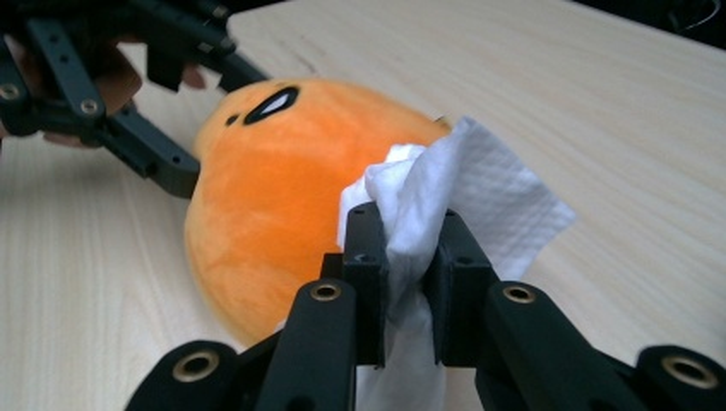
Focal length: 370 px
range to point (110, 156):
11.2 inches
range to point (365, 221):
3.5 inches
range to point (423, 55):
14.7 inches
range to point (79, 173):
10.7 inches
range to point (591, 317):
7.1 inches
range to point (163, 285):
8.0 inches
